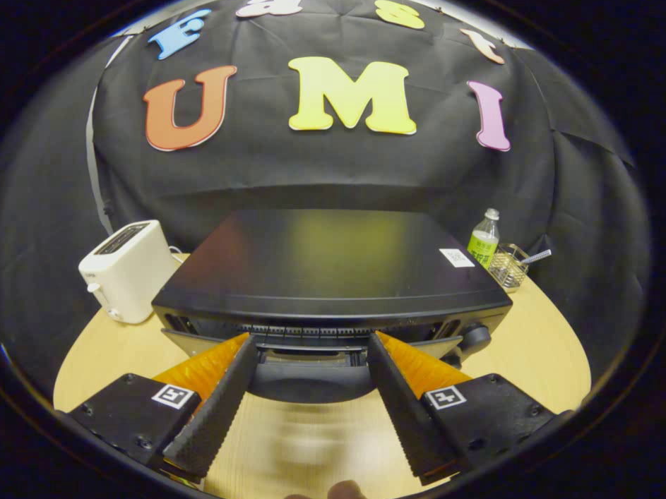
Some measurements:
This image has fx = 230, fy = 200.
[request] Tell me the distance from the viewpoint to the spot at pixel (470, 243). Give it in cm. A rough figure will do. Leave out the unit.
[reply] 41
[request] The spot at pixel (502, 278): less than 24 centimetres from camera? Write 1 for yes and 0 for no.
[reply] 0
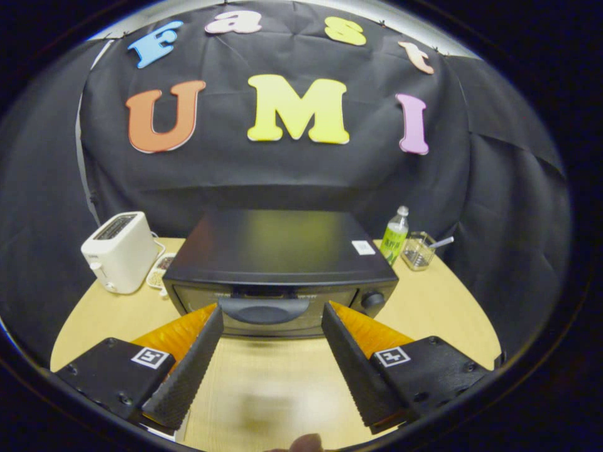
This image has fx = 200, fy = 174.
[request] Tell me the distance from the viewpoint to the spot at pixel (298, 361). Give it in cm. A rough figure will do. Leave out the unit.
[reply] 27
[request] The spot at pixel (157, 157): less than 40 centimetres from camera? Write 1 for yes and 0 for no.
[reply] 0
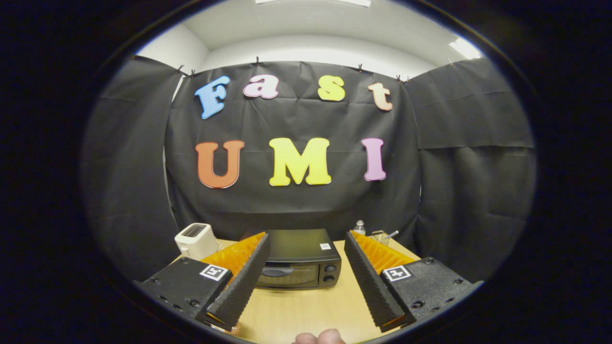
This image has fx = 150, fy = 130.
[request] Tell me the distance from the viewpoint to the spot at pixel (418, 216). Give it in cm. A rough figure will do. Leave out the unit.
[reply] 89
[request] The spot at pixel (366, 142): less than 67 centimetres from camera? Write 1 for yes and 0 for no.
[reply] 0
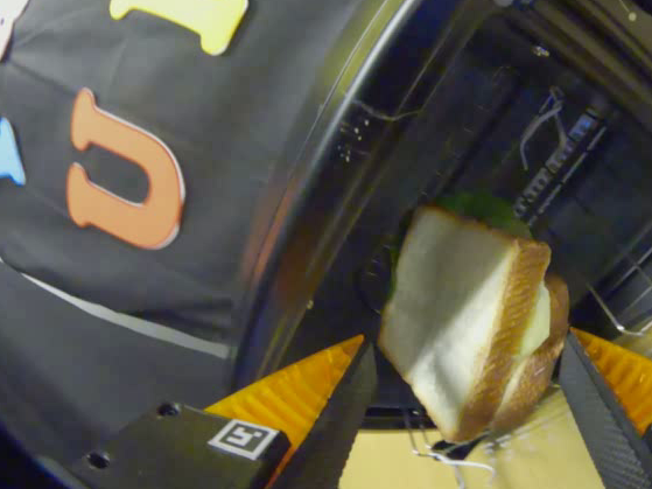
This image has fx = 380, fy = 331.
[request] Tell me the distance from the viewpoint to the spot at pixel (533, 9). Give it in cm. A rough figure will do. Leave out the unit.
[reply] 6
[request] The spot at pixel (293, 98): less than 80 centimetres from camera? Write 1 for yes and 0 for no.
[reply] 1
